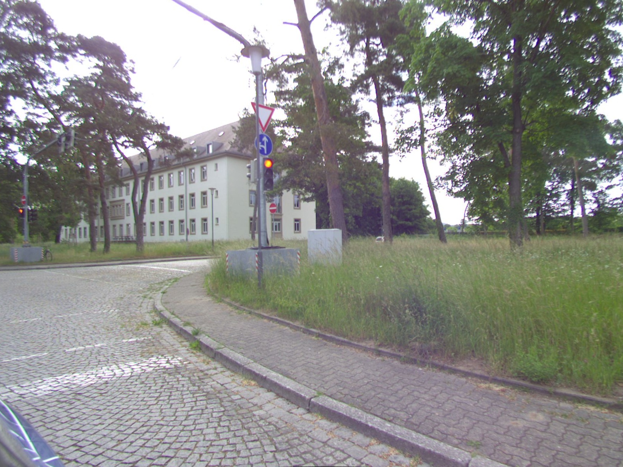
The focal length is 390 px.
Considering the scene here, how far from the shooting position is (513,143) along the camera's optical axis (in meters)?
19.1

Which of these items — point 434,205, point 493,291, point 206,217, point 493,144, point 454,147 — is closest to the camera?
point 493,291

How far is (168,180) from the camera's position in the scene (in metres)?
59.6

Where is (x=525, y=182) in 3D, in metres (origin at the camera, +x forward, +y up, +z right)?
(18.88, 2.45, 10.65)

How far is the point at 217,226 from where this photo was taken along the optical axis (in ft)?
167

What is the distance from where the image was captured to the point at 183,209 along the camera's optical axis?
56.5m

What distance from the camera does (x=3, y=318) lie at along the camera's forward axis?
7746mm

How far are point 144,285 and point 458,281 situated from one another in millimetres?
11963

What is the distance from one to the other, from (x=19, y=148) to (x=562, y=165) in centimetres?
4965

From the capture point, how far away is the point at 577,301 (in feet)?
14.5

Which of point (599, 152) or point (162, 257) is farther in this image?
point (162, 257)

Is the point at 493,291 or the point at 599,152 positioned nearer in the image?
the point at 493,291

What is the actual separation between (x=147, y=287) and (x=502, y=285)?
1163 centimetres

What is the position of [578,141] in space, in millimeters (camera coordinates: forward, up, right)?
(15221, 3585, 10766)

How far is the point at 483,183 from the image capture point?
1842 cm

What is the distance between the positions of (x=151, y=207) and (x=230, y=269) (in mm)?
58831

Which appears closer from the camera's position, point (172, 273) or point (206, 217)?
point (172, 273)

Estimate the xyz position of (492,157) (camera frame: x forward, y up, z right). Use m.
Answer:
(19.23, 3.75, 9.16)

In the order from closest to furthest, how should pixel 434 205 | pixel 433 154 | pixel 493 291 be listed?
pixel 493 291 → pixel 433 154 → pixel 434 205

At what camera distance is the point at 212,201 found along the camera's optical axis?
170ft

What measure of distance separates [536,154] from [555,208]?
71.2 metres

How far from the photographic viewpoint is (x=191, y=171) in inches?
2176

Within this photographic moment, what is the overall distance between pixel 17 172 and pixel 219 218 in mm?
25186
